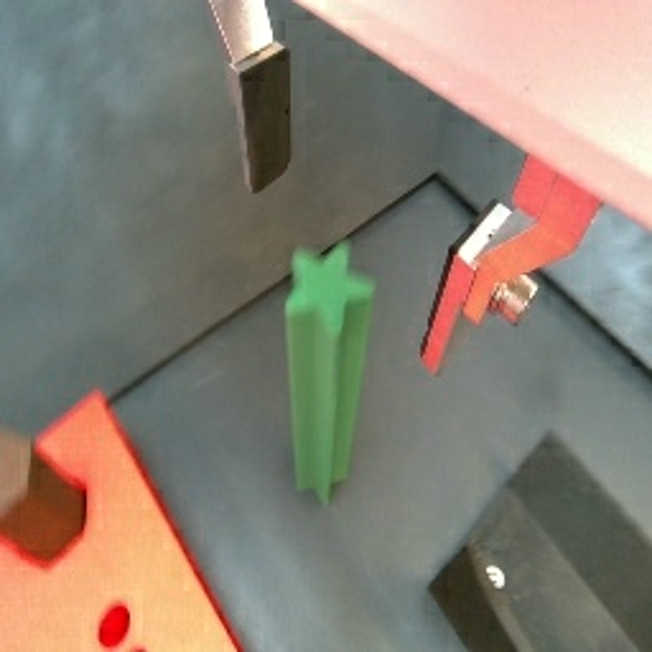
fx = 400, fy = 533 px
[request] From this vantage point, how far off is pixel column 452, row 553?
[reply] I'd say 10.2 in.
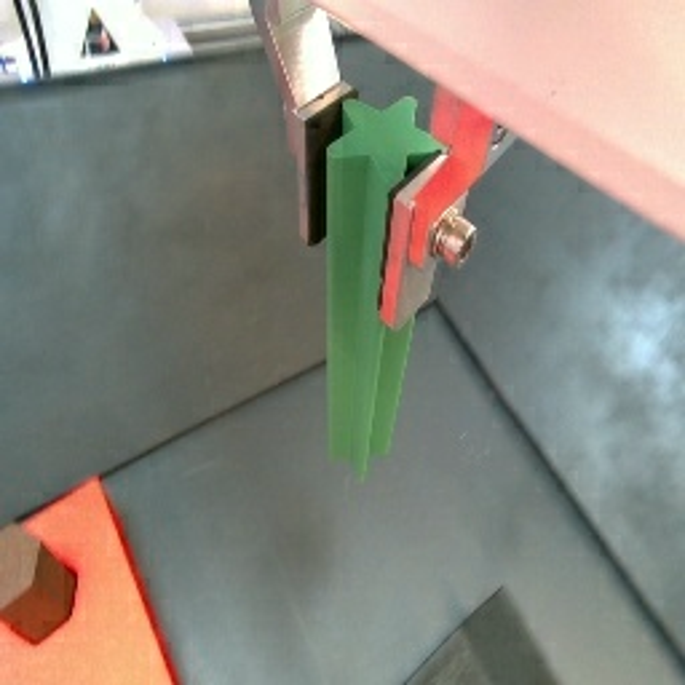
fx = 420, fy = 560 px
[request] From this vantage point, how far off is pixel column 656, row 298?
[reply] I'd say 14.0 in.
